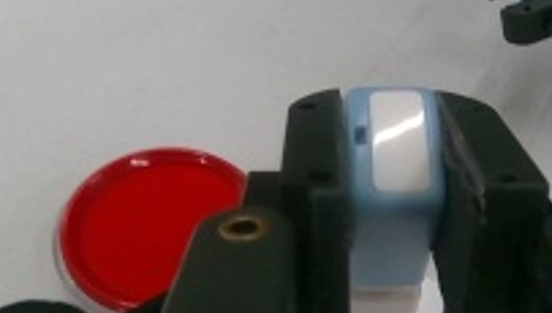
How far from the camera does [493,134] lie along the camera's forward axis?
95 millimetres

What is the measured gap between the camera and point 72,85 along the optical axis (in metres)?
0.299

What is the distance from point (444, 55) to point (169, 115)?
0.523 ft

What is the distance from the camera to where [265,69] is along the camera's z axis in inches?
12.45

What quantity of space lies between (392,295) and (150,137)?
7.39 inches

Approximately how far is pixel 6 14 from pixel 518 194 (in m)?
0.320

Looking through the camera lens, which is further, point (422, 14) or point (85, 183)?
point (422, 14)

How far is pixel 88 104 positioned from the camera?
11.39 inches

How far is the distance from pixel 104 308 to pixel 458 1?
0.940 feet

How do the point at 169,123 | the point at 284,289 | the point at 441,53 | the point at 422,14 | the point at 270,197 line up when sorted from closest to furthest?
the point at 284,289 < the point at 270,197 < the point at 169,123 < the point at 441,53 < the point at 422,14

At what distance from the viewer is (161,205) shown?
0.234 m

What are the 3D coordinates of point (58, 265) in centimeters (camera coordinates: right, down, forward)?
(-7.6, 3.9, 21.5)

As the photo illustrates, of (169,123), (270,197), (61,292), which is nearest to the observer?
(270,197)

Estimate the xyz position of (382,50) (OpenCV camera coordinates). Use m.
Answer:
(0.061, -0.060, 0.335)

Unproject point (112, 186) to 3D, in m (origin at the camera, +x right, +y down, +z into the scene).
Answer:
(-0.063, 0.012, 0.238)

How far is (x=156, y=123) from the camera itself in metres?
0.284

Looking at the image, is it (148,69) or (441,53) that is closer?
(148,69)

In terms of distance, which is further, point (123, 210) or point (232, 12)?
point (232, 12)

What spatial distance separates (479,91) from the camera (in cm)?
31.6

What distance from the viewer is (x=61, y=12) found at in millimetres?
339

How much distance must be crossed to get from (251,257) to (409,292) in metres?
0.048

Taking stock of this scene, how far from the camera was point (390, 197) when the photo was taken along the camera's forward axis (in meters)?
0.096

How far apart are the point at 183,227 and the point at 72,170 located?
0.065 meters
